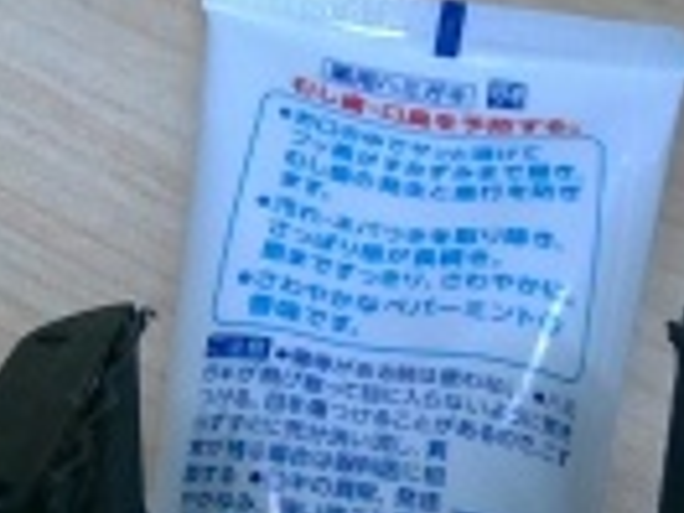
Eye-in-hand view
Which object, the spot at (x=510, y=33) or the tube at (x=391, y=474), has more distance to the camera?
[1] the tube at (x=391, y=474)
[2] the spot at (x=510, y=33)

2

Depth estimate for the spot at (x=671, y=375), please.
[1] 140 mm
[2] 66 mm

1

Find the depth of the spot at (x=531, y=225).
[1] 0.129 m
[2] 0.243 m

1

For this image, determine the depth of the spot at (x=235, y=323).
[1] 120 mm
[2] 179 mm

1

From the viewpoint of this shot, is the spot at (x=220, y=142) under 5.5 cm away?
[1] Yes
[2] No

2

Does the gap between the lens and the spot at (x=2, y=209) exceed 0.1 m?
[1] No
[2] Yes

2

